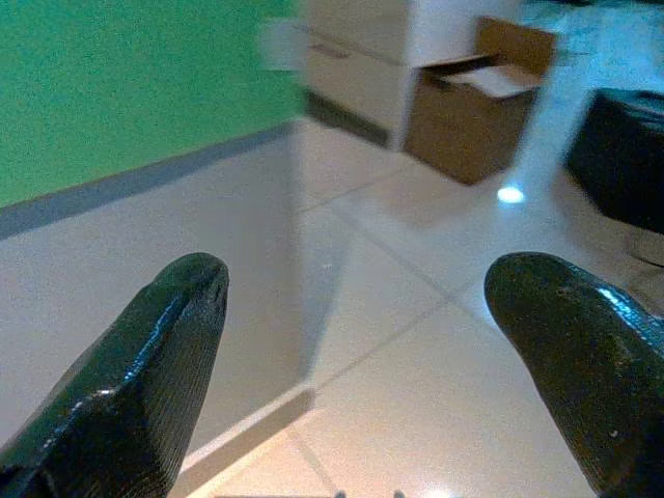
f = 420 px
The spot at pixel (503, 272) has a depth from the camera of 9.6 cm.
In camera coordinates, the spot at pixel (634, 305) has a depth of 7.1 cm.
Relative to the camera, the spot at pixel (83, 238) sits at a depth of 37.4 cm.
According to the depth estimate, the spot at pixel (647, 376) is 6.0 cm from the camera.
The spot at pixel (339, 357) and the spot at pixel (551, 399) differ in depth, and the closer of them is the spot at pixel (551, 399).
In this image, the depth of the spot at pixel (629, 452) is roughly 6.3 cm.
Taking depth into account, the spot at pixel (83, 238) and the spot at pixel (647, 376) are 41.4 cm apart.
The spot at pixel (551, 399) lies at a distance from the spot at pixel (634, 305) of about 2.4 cm.
